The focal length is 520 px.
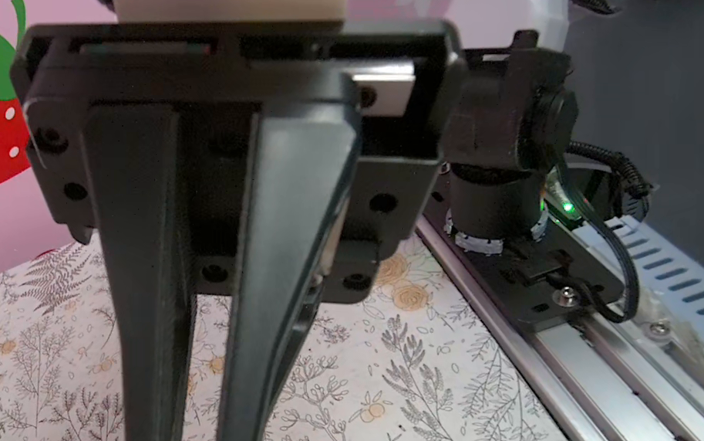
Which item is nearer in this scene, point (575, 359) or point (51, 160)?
point (51, 160)

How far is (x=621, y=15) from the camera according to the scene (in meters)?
0.72

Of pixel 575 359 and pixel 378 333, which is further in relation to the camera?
pixel 378 333

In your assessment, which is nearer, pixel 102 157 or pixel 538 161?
pixel 102 157

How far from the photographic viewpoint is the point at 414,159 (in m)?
0.14

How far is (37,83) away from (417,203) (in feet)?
0.32

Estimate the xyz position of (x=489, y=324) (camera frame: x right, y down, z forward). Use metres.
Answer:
(0.094, 0.075, 0.429)

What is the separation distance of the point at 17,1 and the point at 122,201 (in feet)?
1.89

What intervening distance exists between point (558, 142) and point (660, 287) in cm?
11.8

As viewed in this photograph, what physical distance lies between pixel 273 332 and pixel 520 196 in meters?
0.38

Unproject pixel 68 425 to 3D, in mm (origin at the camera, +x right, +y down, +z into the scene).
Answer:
(-246, 167, 394)

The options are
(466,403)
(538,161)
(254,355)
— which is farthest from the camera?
(538,161)

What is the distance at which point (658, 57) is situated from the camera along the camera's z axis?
2.104 feet

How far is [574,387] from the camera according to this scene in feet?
1.26

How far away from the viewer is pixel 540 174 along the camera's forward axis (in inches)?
17.64

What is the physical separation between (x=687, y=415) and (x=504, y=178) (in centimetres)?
17.3

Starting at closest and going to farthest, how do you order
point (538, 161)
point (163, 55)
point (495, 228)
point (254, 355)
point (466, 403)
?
point (254, 355)
point (163, 55)
point (466, 403)
point (538, 161)
point (495, 228)

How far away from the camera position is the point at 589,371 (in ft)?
1.27

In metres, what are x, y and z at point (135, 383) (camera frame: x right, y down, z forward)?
(-0.038, 0.027, 0.085)

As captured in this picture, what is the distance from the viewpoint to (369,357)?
1.363ft

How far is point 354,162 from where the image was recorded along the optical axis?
108 millimetres

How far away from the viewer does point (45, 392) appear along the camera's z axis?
16.67 inches
